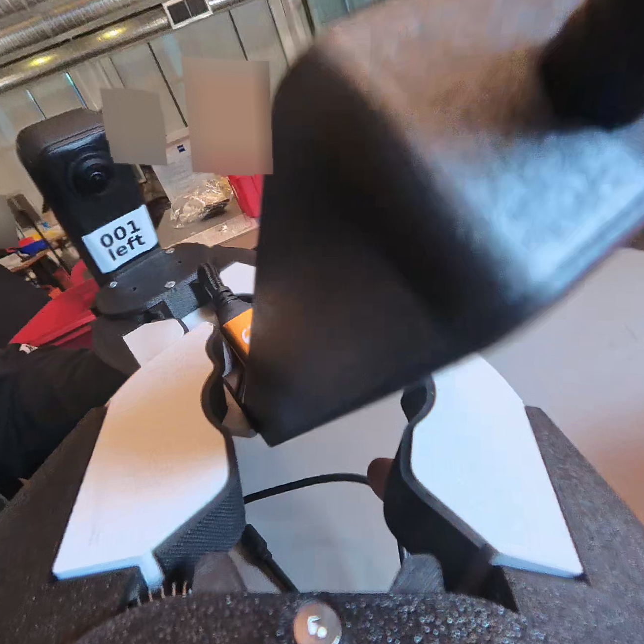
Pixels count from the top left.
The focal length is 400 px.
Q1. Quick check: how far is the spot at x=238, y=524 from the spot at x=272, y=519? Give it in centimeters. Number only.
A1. 20.5

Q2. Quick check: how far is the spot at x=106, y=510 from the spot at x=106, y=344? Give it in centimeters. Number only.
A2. 15.1

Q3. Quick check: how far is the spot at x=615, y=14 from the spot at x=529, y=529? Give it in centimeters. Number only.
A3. 6.6

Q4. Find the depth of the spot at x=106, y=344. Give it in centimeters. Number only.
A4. 19.7

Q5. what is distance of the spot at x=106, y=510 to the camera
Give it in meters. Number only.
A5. 0.065

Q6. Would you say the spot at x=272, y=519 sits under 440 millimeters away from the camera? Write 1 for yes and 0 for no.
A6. 1

